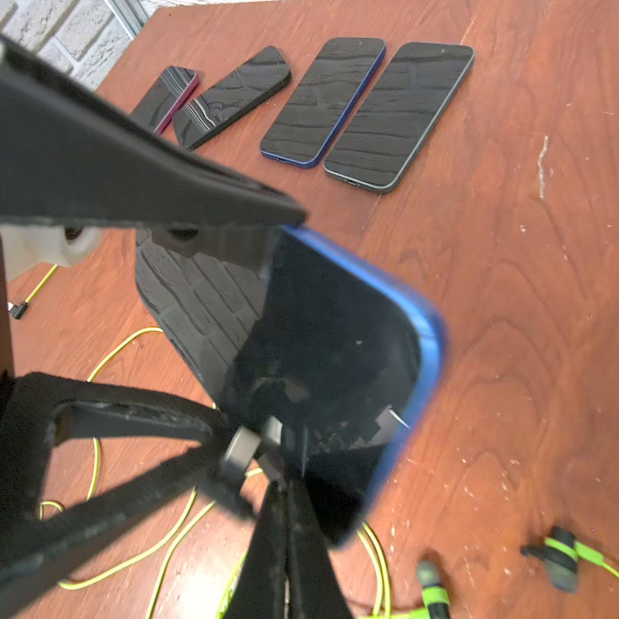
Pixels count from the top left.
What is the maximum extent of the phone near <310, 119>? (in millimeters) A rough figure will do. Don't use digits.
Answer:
one hundred forty-nine millimetres
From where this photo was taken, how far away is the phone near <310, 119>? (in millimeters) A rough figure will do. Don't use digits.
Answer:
three hundred thirty-one millimetres
